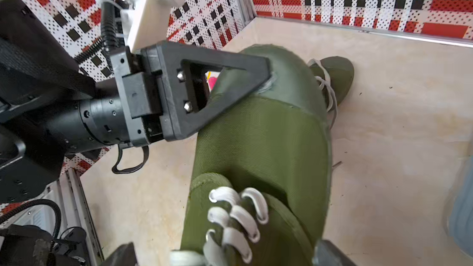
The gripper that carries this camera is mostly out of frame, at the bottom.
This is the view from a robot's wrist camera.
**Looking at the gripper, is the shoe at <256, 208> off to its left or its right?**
right

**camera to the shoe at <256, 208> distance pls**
12.6 centimetres

